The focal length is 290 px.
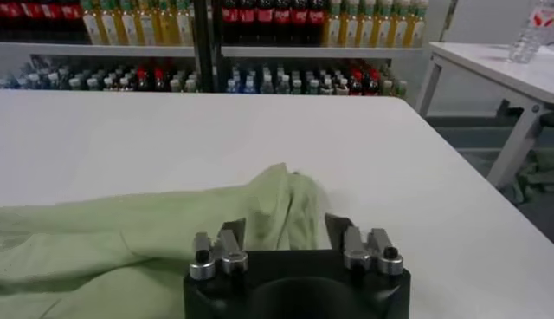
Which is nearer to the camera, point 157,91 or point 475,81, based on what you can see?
point 475,81

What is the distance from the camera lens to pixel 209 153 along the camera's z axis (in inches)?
15.81

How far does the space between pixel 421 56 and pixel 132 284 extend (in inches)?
55.68

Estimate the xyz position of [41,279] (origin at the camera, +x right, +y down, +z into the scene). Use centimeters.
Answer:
(-19.0, 9.2, 22.6)

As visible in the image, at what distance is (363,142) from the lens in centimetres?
44.3

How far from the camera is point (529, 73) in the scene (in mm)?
796

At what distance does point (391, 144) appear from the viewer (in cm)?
44.1

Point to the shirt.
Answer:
[130, 243]

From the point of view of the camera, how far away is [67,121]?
0.463 meters

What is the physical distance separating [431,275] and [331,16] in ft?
3.861

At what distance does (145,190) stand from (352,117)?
358mm

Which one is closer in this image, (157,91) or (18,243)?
(18,243)

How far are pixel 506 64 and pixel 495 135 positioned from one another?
164.4 centimetres

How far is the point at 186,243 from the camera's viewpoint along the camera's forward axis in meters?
0.252

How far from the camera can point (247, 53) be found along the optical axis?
1208 mm

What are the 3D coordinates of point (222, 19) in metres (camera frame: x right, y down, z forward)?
(-0.235, -0.587, 1.171)

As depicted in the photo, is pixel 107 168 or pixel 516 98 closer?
pixel 107 168

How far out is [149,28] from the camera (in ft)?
3.826
